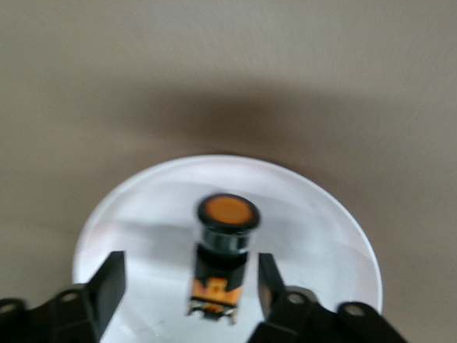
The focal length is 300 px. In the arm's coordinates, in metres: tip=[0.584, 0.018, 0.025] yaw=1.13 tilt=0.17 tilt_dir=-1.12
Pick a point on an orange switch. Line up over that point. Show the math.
Orange switch: at (226, 257)
Where the gripper would land: (193, 266)
Error right in the picture ≈ 0.018 m
Error up in the picture ≈ 0.013 m
Picture right, in the arm's axes = (cos(yaw), sin(yaw)) = (cos(1.13), sin(1.13)) = (0.427, 0.904)
Picture up, in the arm's axes = (-sin(yaw), cos(yaw)) = (-0.904, 0.427)
Move = error right * picture right + error up * picture up = 0.018 * (0.427, 0.904) + 0.013 * (-0.904, 0.427) = (-0.004, 0.022) m
New position = tip + move = (0.584, 0.018) + (-0.004, 0.022) = (0.580, 0.040) m
Distance to move = sqrt((-0.004)^2 + 0.022^2) = 0.022 m
Lined up to begin with (within 0.02 m)? 0.022 >= 0.02, so no
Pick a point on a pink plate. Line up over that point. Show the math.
Pink plate: at (157, 201)
Where the gripper would land: (193, 266)
Error right in the picture ≈ -0.024 m
Error up in the picture ≈ 0.030 m
Picture right, in the arm's axes = (cos(yaw), sin(yaw)) = (cos(1.13), sin(1.13)) = (0.427, 0.904)
Picture up, in the arm's axes = (-sin(yaw), cos(yaw)) = (-0.904, 0.427)
Move = error right * picture right + error up * picture up = -0.024 * (0.427, 0.904) + 0.030 * (-0.904, 0.427) = (-0.037, -0.009) m
New position = tip + move = (0.584, 0.018) + (-0.037, -0.009) = (0.547, 0.009) m
Distance to move = sqrt((-0.037)^2 + (-0.009)^2) = 0.038 m
Lined up to begin with (within 0.02 m)? 0.038 >= 0.02, so no
